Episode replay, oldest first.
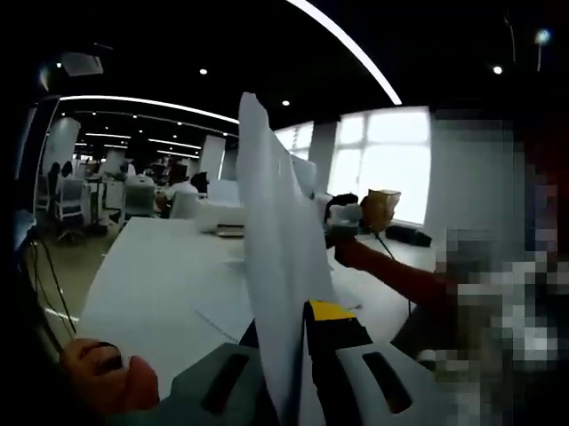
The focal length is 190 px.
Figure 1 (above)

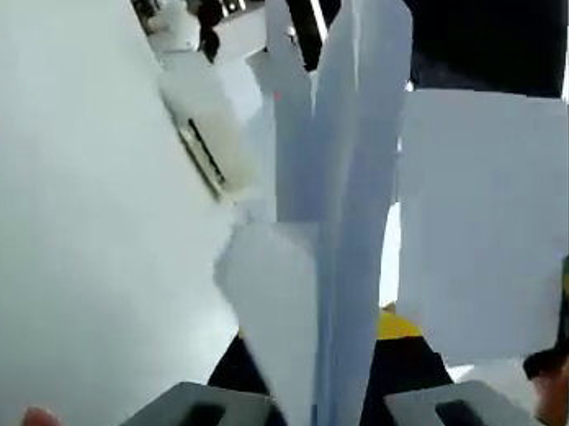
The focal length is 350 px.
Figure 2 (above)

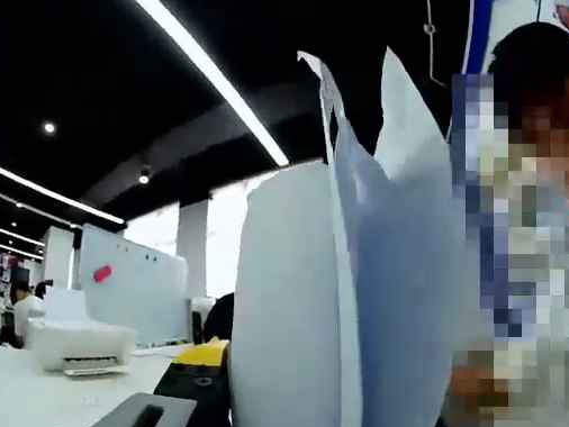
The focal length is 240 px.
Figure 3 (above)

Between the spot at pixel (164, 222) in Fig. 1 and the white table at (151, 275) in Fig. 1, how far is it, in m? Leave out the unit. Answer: 0.63
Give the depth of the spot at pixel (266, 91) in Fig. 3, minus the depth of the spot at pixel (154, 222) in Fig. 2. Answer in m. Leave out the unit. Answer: 1.92
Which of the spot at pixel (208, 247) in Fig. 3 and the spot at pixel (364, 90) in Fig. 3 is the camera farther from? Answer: spot at pixel (208, 247) in Fig. 3
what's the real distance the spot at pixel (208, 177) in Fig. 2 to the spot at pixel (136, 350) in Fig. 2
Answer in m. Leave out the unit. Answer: 0.74
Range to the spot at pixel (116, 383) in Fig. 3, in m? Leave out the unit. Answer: 0.41
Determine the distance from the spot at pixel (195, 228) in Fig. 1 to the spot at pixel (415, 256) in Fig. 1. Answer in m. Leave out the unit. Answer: 1.38
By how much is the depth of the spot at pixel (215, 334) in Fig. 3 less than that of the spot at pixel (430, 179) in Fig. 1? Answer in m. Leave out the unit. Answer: 0.78
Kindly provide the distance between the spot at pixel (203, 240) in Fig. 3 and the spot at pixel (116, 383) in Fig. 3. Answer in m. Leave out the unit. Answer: 3.15
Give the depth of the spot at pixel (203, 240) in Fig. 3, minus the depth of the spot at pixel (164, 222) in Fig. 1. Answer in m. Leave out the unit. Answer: 2.64
